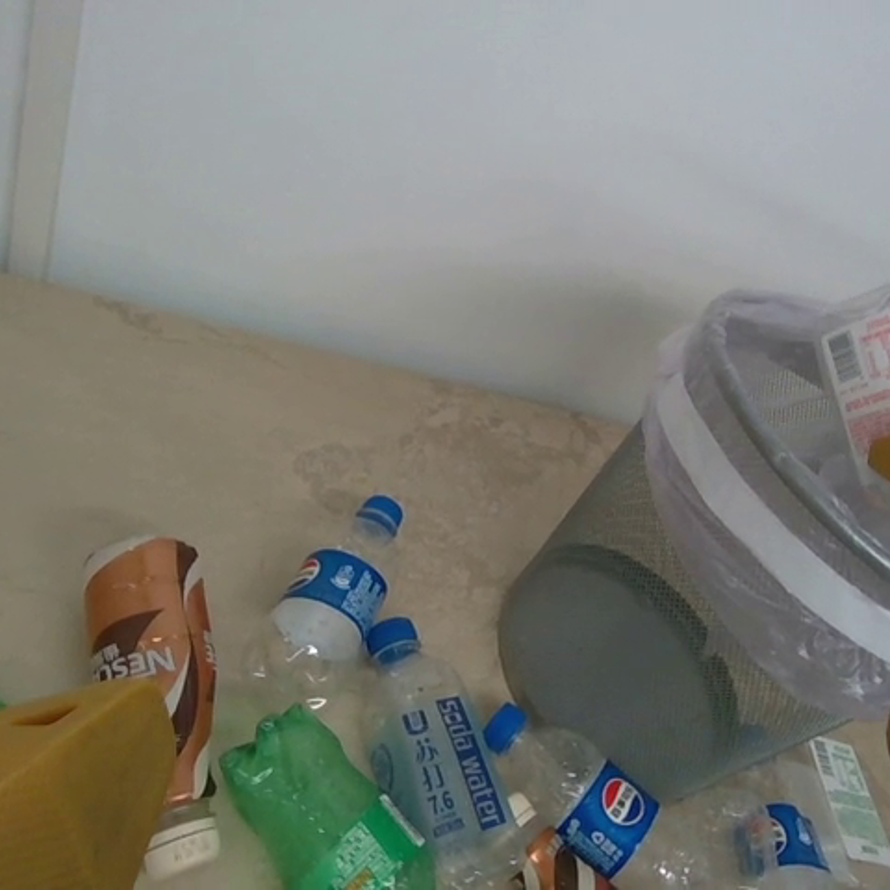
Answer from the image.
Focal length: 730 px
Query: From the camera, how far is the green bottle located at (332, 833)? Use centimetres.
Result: Its depth is about 34.1 cm.
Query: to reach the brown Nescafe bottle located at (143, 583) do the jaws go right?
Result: no
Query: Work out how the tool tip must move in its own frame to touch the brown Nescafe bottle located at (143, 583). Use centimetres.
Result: Measured from the fingertips in the gripper's frame, the brown Nescafe bottle located at (143, 583) lies 19.6 cm to the left, 15.7 cm down and 23.0 cm forward.
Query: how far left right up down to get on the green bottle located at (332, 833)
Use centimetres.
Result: Move 9.0 cm to the left and 24.5 cm down.
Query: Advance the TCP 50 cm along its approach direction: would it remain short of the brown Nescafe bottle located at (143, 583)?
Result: no
